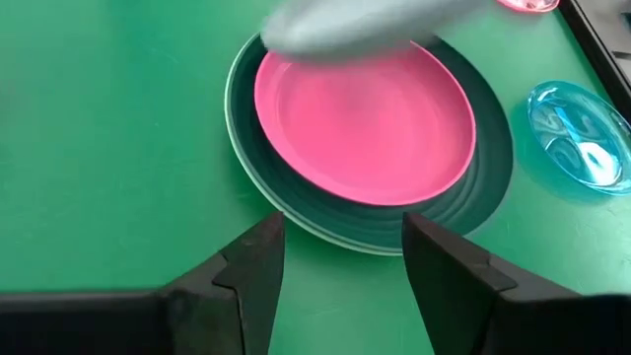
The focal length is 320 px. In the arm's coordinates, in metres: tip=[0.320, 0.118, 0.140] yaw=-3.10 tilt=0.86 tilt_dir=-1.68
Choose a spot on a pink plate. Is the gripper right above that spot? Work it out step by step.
Pink plate: pixel (365, 122)
Spot straight below the gripper: (294, 293)
Gap right in the image ≈ 0.059 m
Gap up in the image ≈ 0.152 m
Image right, in the arm's axes = (cos(yaw), sin(yaw)) = (cos(-3.10), sin(-3.10)) = (-0.999, -0.042)
Image up, in the arm's axes = (-sin(yaw), cos(yaw)) = (0.042, -0.999)
Move = gap right × image right + gap up × image up = 0.059 × (-0.999, -0.042) + 0.152 × (0.042, -0.999) = (-0.053, -0.154) m
New position = tip + move = (0.320, 0.118) + (-0.053, -0.154) = (0.267, -0.036) m
Length of the move = √((-0.053)² + (-0.154)²) = 0.163 m
Lined up (within 0.02 m)? 0.163 ≥ 0.02, so no
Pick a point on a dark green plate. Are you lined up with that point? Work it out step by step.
Dark green plate: pixel (488, 159)
Spot straight below the gripper: (294, 293)
Gap right in the image ≈ 0.164 m
Gap up in the image ≈ 0.111 m
Image right, in the arm's axes = (cos(yaw), sin(yaw)) = (cos(-3.10), sin(-3.10)) = (-0.999, -0.042)
Image up, in the arm's axes = (-sin(yaw), cos(yaw)) = (0.042, -0.999)
Move = gap right × image right + gap up × image up = 0.164 × (-0.999, -0.042) + 0.111 × (0.042, -0.999) = (-0.159, -0.118) m
New position = tip + move = (0.320, 0.118) + (-0.159, -0.118) = (0.161, 0.000) m
Length of the move = √((-0.159)² + (-0.118)²) = 0.198 m
Lined up (within 0.02 m)? 0.198 ≥ 0.02, so no
